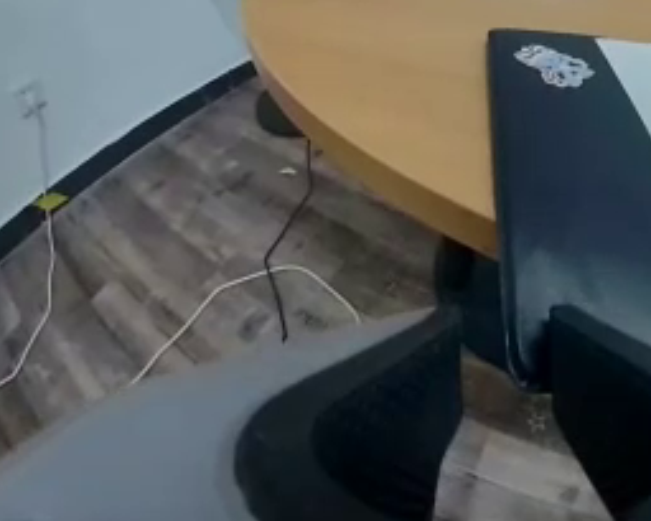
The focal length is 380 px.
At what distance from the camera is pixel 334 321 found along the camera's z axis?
976 millimetres

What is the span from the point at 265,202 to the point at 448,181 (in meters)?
1.130

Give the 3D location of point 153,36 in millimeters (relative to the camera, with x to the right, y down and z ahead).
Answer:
(-646, -690, 1245)

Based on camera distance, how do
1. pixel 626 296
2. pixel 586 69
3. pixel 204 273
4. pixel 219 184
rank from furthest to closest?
pixel 219 184
pixel 204 273
pixel 586 69
pixel 626 296

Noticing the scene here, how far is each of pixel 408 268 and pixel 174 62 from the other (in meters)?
1.133

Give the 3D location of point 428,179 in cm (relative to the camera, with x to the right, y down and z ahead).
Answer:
(3.9, -3.1, 14.7)

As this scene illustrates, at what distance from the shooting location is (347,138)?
0.169 m

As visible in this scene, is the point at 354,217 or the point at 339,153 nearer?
the point at 339,153

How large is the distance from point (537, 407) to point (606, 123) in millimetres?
795

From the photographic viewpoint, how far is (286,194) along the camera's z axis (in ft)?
4.079

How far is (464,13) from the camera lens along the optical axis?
0.771ft

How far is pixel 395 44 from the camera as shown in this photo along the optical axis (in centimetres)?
21.8

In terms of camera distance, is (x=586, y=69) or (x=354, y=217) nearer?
(x=586, y=69)

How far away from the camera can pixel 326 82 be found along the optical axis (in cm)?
20.1

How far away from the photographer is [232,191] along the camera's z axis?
1290 mm

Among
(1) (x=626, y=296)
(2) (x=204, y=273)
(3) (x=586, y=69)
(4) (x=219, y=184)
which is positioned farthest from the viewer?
(4) (x=219, y=184)

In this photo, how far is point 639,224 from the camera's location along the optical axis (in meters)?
0.098

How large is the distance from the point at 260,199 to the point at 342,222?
27.8cm

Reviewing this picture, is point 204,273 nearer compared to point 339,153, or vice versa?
point 339,153

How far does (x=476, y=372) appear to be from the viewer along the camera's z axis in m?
0.822

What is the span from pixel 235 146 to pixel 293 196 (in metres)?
0.368

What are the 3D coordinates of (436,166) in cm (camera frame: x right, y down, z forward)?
(4.3, -3.7, 15.0)

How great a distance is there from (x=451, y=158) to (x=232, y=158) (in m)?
1.326
